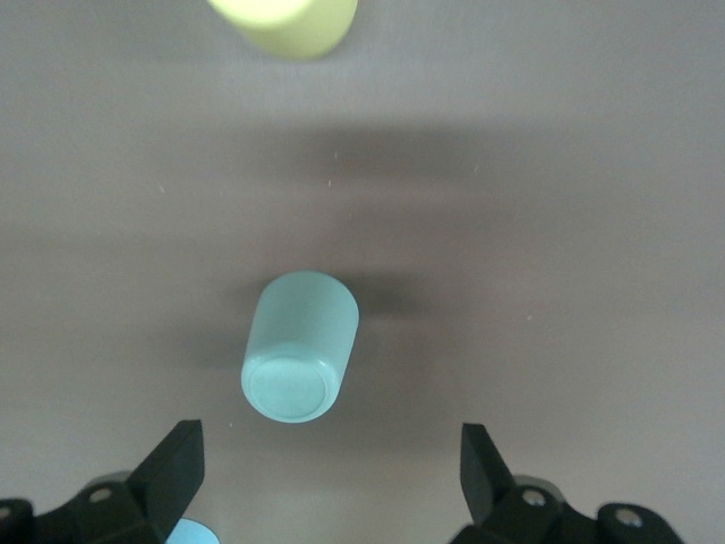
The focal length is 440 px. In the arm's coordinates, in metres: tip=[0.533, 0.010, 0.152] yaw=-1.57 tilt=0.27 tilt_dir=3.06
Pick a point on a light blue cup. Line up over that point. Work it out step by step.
Light blue cup: at (306, 316)
Going straight down, the gripper lands at: (351, 274)
Error right in the image ≈ -0.025 m
Error up in the image ≈ -0.006 m
Image right, in the arm's axes = (cos(yaw), sin(yaw)) = (cos(-1.57), sin(-1.57)) = (0.001, -1.000)
Image up, in the arm's axes = (-sin(yaw), cos(yaw)) = (1.000, 0.001)
Move = error right × image right + error up × image up = -0.025 × (0.001, -1.000) + (-0.006) × (1.000, 0.001) = (-0.006, 0.025) m
Goal = tip + move = (0.533, 0.010) + (-0.006, 0.025) = (0.527, 0.035) m
Distance to move = √((-0.006)² + 0.025²) = 0.026 m
Lined up to begin with (within 0.02 m)? 0.026 ≥ 0.02, so no
